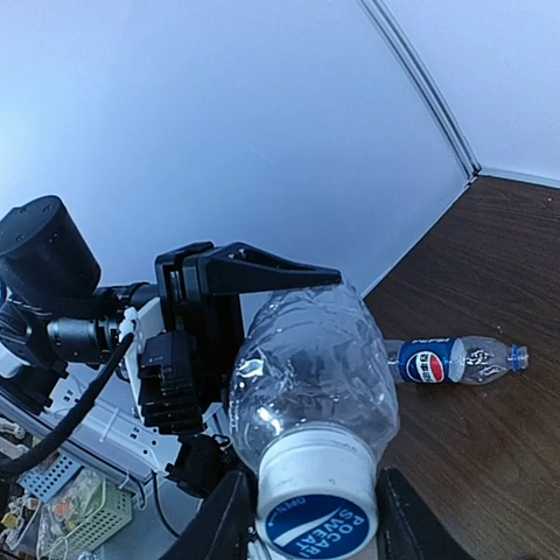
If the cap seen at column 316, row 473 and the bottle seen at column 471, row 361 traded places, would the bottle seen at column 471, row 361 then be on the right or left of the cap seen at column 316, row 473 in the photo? left
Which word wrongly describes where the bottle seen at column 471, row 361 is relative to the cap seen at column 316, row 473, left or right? left
